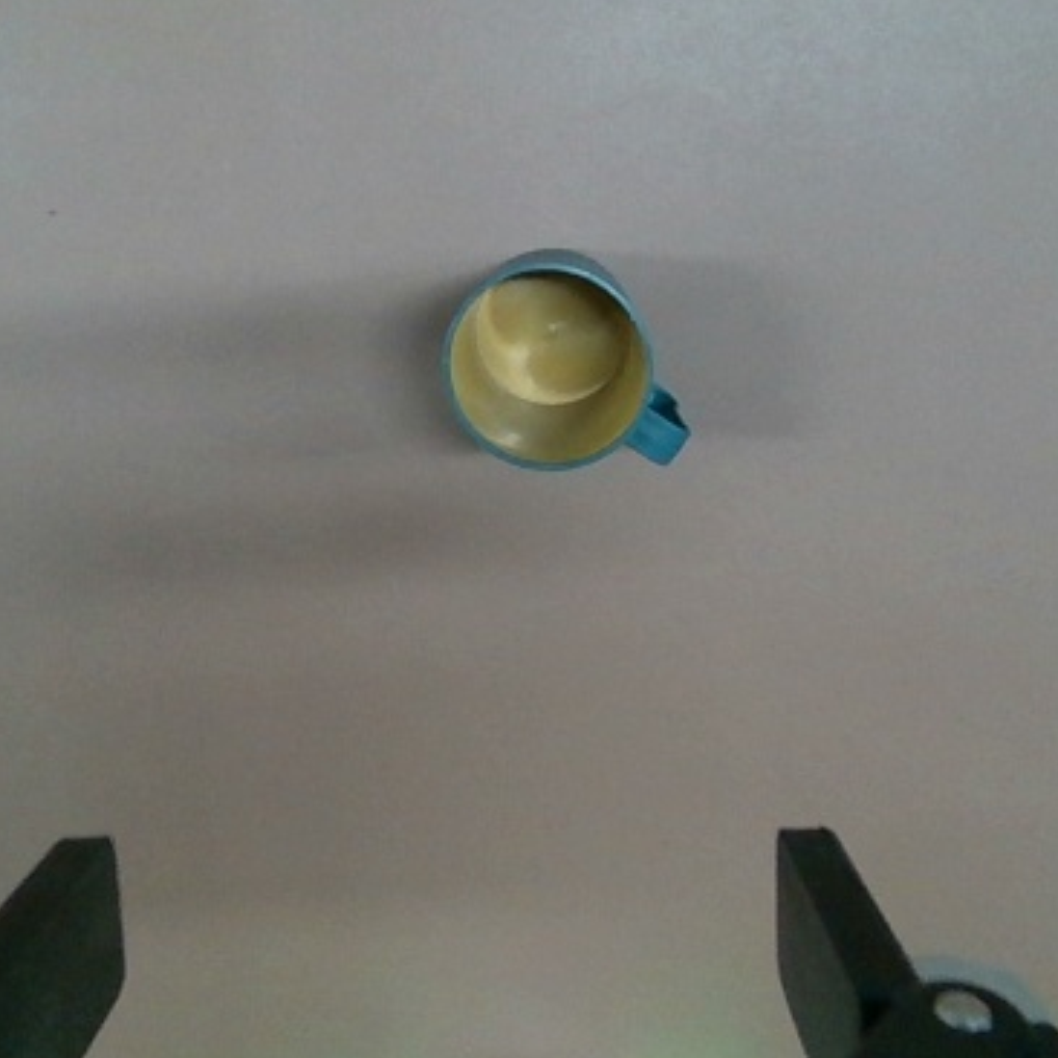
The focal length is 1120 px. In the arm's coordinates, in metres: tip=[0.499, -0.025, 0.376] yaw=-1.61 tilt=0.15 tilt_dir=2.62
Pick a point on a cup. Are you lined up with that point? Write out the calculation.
Cup: at (544, 362)
Spot straight below the gripper: (552, 369)
Gap right in the image ≈ -0.003 m
Gap up in the image ≈ 0.004 m
Image right, in the arm's axes = (cos(yaw), sin(yaw)) = (cos(-1.61), sin(-1.61)) = (-0.039, -0.999)
Image up, in the arm's axes = (-sin(yaw), cos(yaw)) = (0.999, -0.039)
Move = gap right * image right + gap up * image up = -0.003 * (-0.039, -0.999) + 0.004 * (0.999, -0.039) = (0.004, 0.003) m
New position = tip + move = (0.499, -0.025) + (0.004, 0.003) = (0.503, -0.022) m
Length of the move = sqrt(0.004^2 + 0.003^2) = 0.005 m
Lined up (within 0.02 m)? 0.005 < 0.02, so yes
